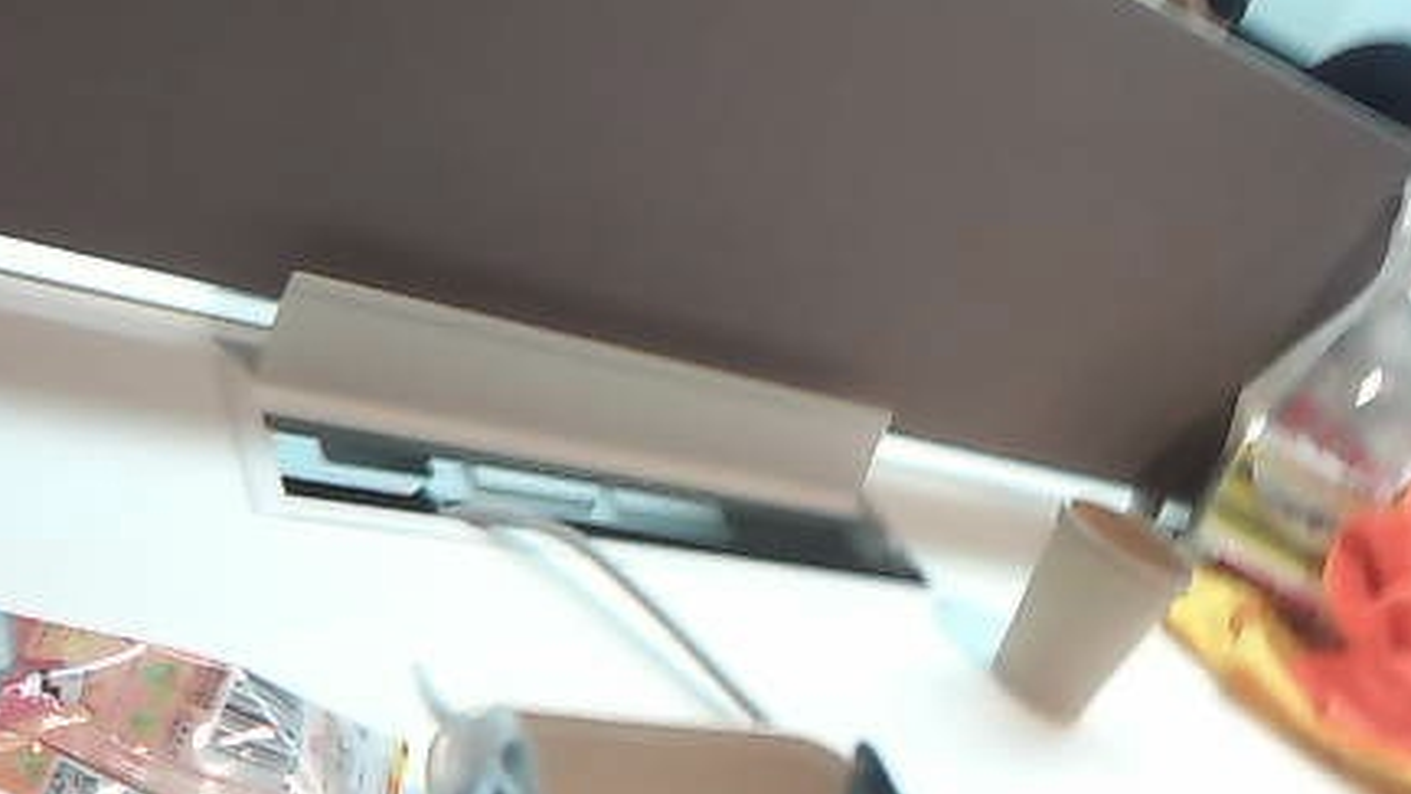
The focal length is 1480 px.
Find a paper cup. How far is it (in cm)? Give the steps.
Location: (1108, 573)
Endpoints: (1042, 710), (1139, 517)
Size in pixels = √((1139 - 1042)² + (710 - 517)²) = 216 px
True size ≈ 11.2 cm
Depth = focal length × true size / size in pixels = 1480 × 11.2 / 216 = 76.7 cm
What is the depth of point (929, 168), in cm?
84.3
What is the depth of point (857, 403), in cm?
91.4
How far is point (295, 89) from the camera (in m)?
0.664
